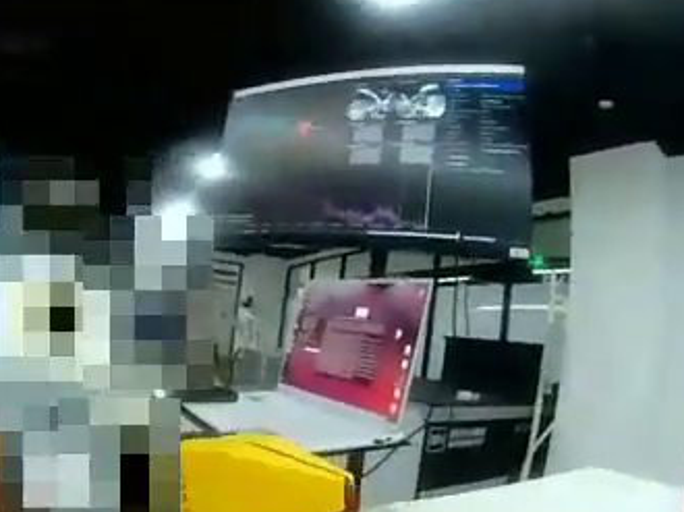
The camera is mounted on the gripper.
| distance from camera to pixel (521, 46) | 2109 millimetres. |
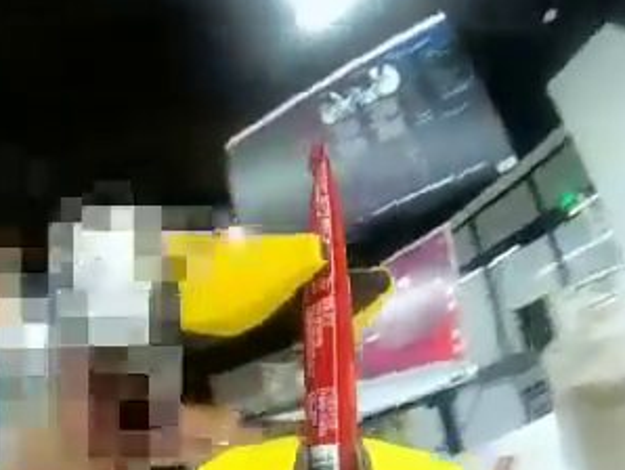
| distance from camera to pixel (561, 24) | 2342 millimetres. |
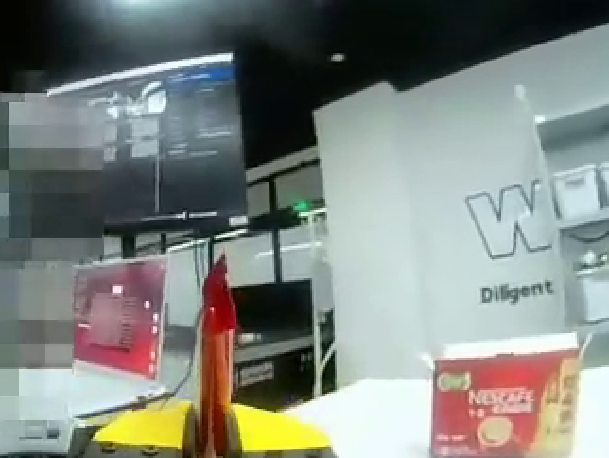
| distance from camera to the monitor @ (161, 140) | 711 millimetres. |
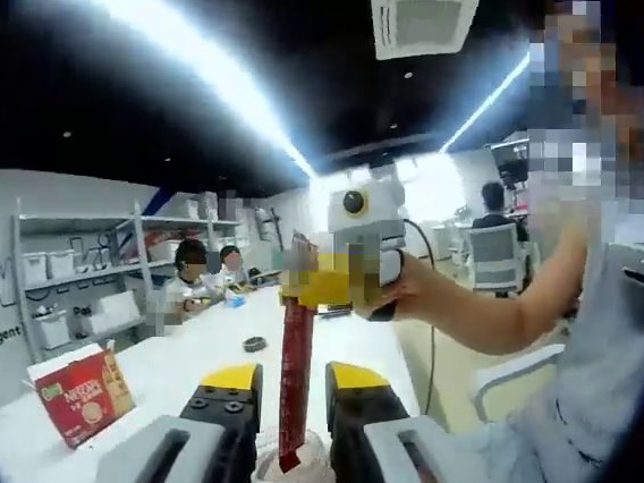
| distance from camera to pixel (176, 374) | 548 millimetres. |
